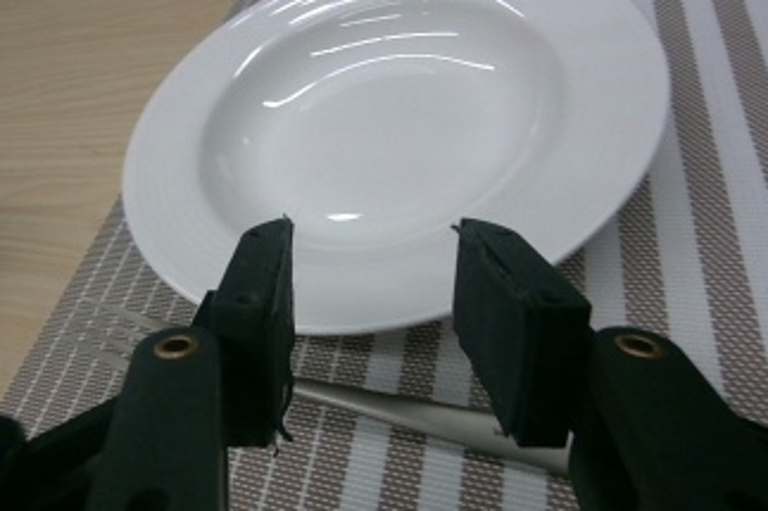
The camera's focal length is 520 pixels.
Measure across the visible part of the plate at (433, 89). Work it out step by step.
Actual size ≈ 20.1 cm
Edge pixels: (145, 257), (643, 19)
Apparent size = √((643 - 145)² + (257 - 19)²) = 552 px
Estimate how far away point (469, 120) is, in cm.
22.1
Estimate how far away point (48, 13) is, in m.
0.46
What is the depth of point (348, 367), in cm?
17.7
